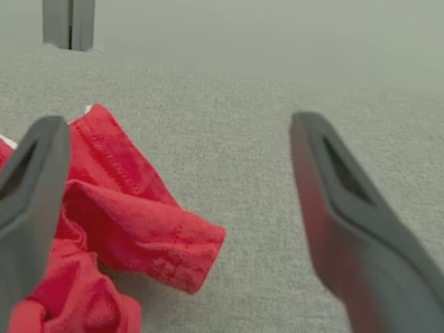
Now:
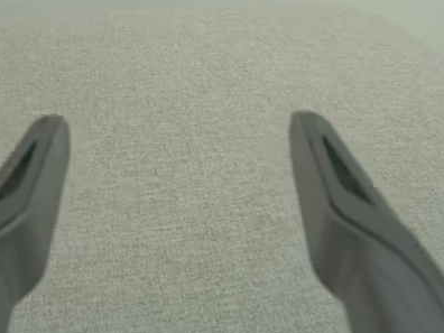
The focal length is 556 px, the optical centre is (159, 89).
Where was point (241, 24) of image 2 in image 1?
[412, 117]
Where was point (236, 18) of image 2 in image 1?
[405, 109]
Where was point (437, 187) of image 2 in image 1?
out of view
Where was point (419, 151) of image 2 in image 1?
out of view
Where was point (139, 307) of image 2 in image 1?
out of view
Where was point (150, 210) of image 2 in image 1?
out of view
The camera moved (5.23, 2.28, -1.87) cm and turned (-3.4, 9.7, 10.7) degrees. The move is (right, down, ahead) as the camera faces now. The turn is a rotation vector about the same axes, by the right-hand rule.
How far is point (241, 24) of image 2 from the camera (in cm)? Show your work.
In image 1: (412, 117)
Lens distortion: small
Without the rotation = (412, 117) rotated by (3.4, -9.7, -10.7) degrees = (304, 47)
Disparity in x = 304 - 241 = 63 px
Pixels from centre = 304 - 159 = 145 px
Depth = (focal length * move right - pixels from centre * move ahead) / disparity = (556 * 5.23 - 145 * (-1.87)) / 63 = (2907.88 - (-271.15)) / 63 = 3179.03 / 63 = 50.5 cm
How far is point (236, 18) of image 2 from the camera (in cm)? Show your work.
In image 1: (405, 109)
Lens distortion: small
Without the rotation = (405, 109) rotated by (3.4, -9.7, -10.7) degrees = (297, 41)
Disparity in x = 297 - 236 = 61 px
Pixels from centre = 297 - 159 = 138 px
Depth = (focal length * move right - pixels from centre * move ahead) / disparity = (556 * 5.23 - 138 * (-1.87)) / 61 = (2907.88 - (-258.06)) / 61 = 3165.94 / 61 = 51.9 cm
